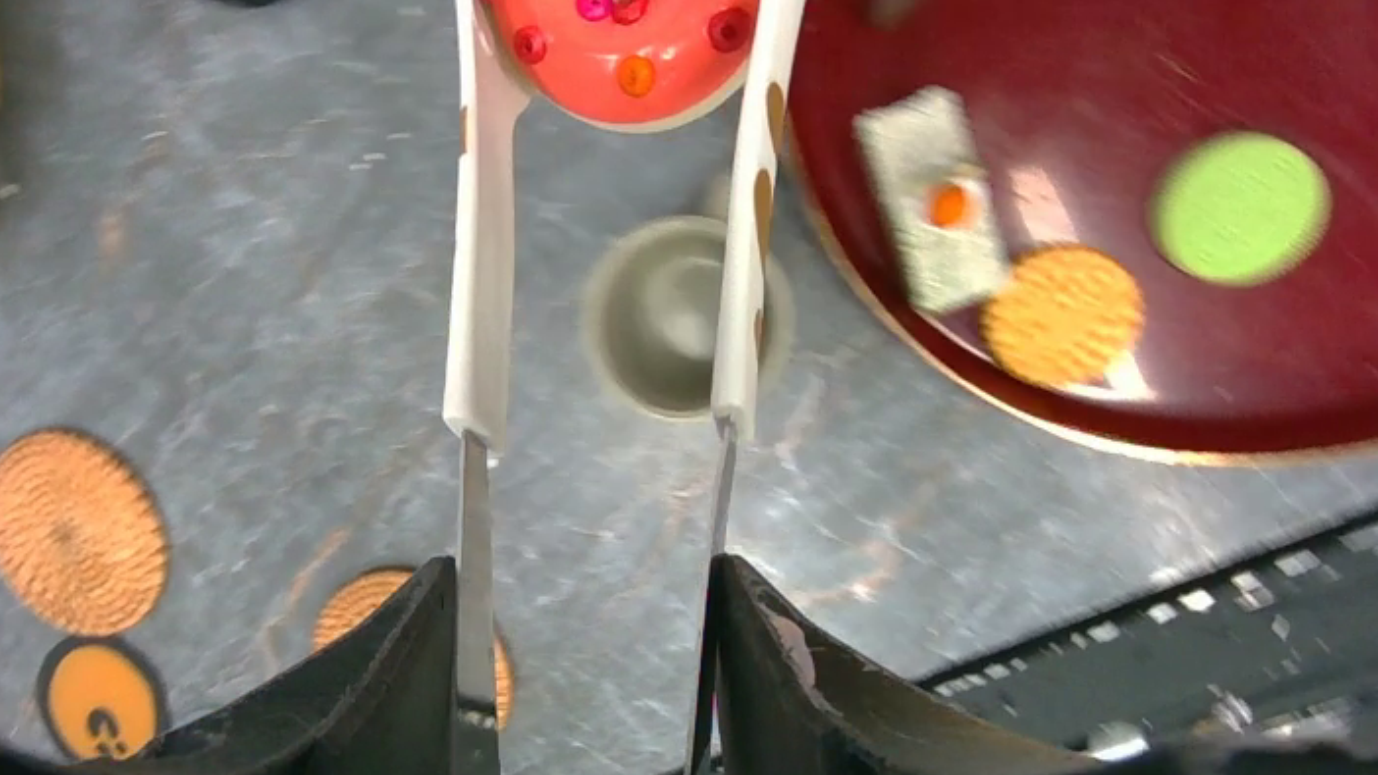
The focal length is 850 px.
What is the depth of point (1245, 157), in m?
0.264
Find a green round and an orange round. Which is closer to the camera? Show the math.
Green round: at (1241, 210), depth ≈ 26.7 cm
Orange round: at (103, 701), depth ≈ 44.9 cm
Comparison: 26.7 < 44.9
Answer: green round
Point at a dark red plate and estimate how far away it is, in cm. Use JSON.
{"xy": [1102, 79], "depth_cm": 27.3}
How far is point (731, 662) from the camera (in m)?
0.123
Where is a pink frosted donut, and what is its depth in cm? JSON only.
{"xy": [635, 59], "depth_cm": 15.0}
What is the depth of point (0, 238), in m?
0.391
